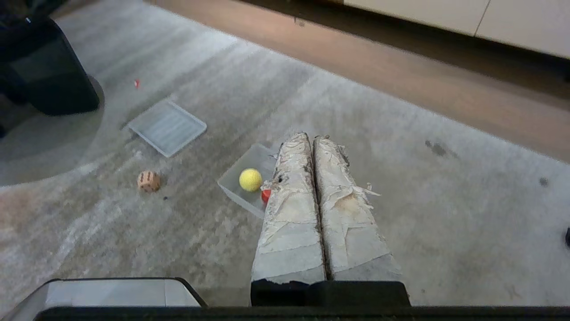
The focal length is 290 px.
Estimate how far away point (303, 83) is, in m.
1.193
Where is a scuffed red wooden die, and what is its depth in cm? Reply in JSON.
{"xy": [149, 179], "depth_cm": 88.0}
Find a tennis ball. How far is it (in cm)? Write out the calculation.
Pixel: (250, 176)
Edge pixels: (239, 180), (262, 180)
Size in pixels = 262 - 239 = 23 px
True size ~ 6.7 cm
Distance from the camera = focal length * true size / size in pixels = 290 * 6.7 / 23 = 84.5 cm
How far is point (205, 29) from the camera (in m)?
1.568
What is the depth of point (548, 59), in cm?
117.5
